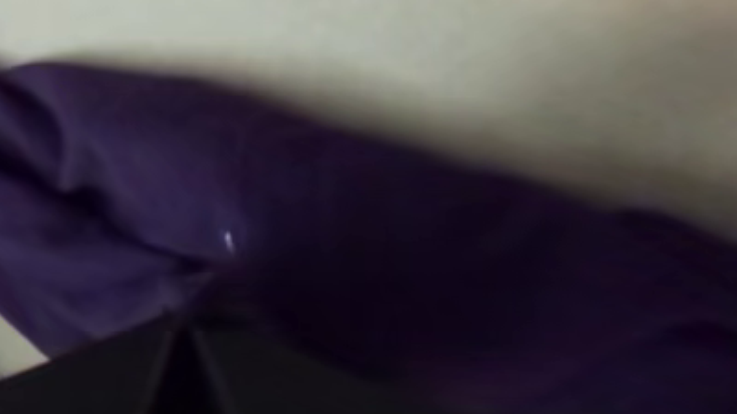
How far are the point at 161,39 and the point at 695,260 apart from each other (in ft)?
0.549

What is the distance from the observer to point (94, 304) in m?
0.217

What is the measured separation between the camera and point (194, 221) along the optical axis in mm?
182

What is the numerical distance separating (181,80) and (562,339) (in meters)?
0.134

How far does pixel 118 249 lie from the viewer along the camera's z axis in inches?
8.16

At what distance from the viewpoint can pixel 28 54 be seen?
0.246 metres

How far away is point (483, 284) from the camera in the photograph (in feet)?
0.446

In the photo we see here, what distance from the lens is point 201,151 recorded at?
0.563ft

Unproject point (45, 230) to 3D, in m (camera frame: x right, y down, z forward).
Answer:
(-0.123, 0.011, 0.220)

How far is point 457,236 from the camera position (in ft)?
0.449

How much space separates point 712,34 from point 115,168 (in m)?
0.174

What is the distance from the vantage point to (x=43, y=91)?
0.217 metres

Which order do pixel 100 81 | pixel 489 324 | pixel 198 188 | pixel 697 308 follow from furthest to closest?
pixel 100 81
pixel 198 188
pixel 489 324
pixel 697 308

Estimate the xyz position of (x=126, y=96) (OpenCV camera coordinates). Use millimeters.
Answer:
(-77, -36, 191)

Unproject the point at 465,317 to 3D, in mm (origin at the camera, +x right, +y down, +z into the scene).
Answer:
(22, 25, 141)

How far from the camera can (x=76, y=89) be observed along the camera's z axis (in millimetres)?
206

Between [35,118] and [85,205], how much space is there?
0.044 metres

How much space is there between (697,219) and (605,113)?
0.098ft

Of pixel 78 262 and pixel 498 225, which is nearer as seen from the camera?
pixel 498 225

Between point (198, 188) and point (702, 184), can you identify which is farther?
point (198, 188)

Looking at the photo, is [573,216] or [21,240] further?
[21,240]

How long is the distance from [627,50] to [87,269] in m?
0.189

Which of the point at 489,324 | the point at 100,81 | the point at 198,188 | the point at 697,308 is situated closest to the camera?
the point at 697,308
